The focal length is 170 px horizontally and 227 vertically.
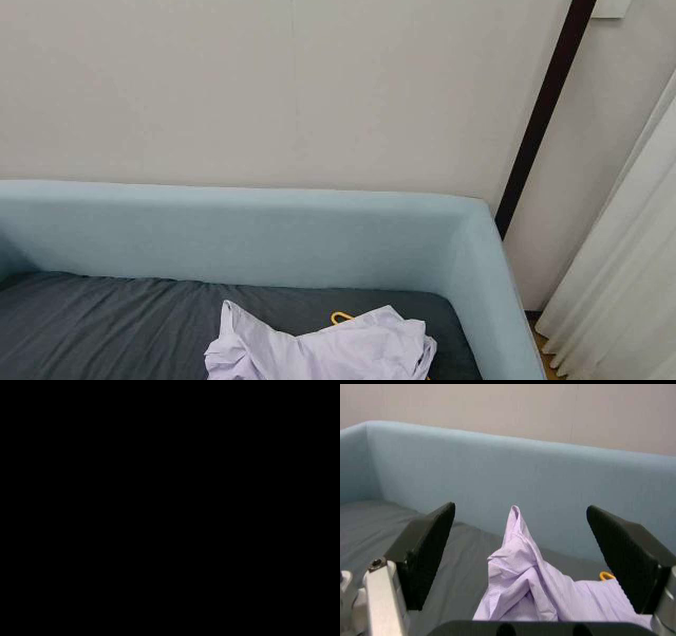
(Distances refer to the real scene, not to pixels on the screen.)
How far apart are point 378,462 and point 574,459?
1121 mm

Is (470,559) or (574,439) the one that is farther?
(574,439)

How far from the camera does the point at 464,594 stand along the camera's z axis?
468mm

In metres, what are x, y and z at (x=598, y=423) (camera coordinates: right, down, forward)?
(0.437, -0.304, 0.802)

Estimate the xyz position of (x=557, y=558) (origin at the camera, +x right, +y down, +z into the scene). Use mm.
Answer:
(228, 157, 743)

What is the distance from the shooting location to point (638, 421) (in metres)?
0.757

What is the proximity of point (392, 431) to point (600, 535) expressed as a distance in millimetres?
1182

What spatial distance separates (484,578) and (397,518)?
1.705 ft

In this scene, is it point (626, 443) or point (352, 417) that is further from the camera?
point (352, 417)

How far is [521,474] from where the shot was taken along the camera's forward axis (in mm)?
807

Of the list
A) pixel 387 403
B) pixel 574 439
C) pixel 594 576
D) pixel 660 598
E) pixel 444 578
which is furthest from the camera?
pixel 387 403

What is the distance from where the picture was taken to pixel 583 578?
0.627 m

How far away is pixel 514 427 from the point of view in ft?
3.001

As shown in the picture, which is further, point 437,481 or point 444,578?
point 437,481

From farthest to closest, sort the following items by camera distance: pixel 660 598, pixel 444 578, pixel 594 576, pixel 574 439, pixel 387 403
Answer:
pixel 387 403 → pixel 574 439 → pixel 594 576 → pixel 444 578 → pixel 660 598

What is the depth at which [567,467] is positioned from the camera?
74.6 centimetres

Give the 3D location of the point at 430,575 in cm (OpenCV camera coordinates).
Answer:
(-4.2, 2.7, 9.5)

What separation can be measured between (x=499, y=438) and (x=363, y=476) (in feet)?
2.741

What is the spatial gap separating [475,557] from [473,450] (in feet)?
1.416

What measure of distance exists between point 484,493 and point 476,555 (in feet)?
1.016

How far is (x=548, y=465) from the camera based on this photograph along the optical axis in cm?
76.7

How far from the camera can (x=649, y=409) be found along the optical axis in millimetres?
738

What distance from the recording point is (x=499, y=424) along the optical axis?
93.3 centimetres
